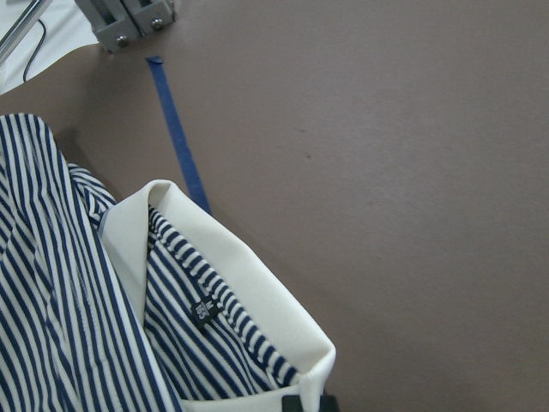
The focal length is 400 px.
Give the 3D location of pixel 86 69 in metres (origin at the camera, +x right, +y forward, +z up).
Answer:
(-0.167, 0.350, 0.119)

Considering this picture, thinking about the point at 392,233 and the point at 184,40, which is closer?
the point at 392,233

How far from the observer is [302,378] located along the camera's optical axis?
158 millimetres

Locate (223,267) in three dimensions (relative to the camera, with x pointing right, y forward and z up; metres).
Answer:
(-0.025, 0.191, -0.030)

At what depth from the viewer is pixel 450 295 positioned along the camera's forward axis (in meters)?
0.189

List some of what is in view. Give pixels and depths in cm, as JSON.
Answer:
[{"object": "collar", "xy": [257, 293], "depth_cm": 18.1}]

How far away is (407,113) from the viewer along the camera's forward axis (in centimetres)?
24.5

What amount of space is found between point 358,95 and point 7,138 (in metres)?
0.234

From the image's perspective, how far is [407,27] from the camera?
281 mm

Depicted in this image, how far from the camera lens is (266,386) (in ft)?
0.548

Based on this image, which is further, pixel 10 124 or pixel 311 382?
pixel 10 124

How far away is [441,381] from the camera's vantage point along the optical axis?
0.173 m

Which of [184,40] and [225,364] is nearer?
[225,364]

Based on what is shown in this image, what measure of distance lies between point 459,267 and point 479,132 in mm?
83

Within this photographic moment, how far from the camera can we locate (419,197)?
8.52 inches

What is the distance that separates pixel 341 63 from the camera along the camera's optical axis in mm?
279

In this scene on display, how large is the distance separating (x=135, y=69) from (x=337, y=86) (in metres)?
0.175
